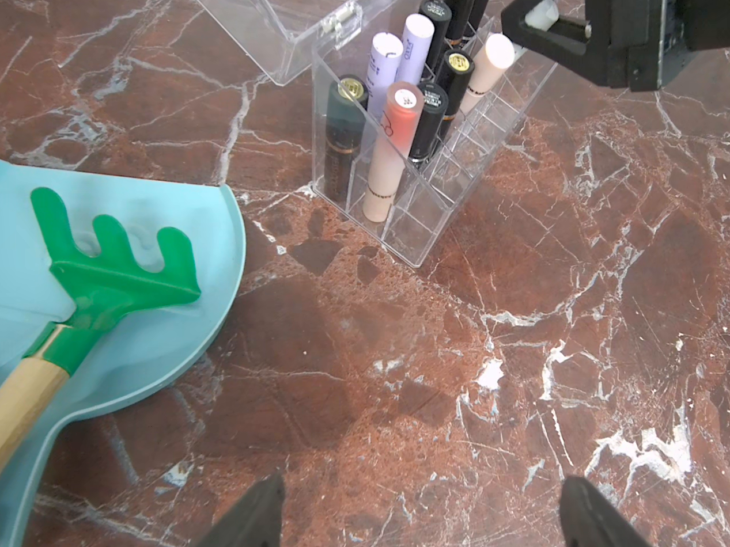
The image puts the point at x=684, y=192 at a depth of 32.0 cm.
In this image, the depth of the point at x=728, y=497 is roughly 22.1 cm.
Checking the point at x=649, y=257 against the point at x=715, y=6, the one with less depth is the point at x=715, y=6.
Of the point at x=623, y=416 and the point at x=59, y=6, the one in front from the camera's view is the point at x=623, y=416.
The z-distance from the camera to the point at x=139, y=44 is 29.2 cm.
